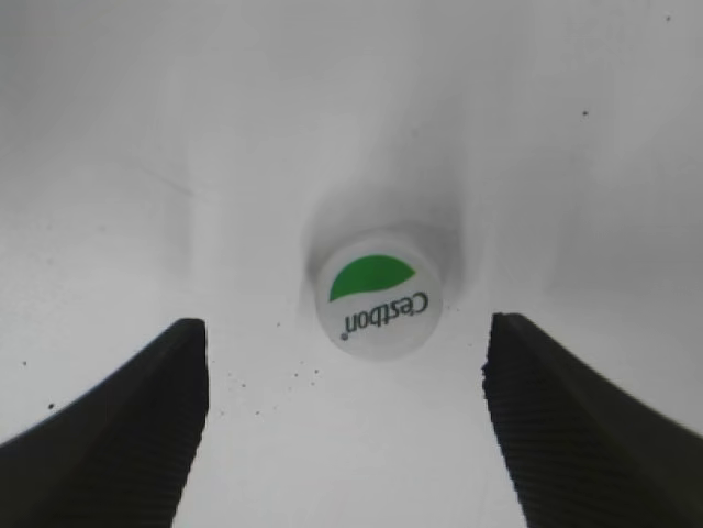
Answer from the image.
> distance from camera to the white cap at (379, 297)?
0.124 m.
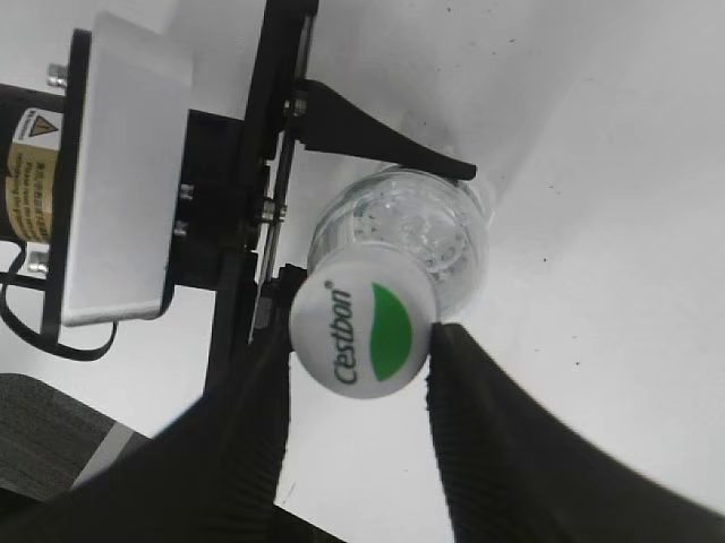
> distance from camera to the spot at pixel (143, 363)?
0.340 m.
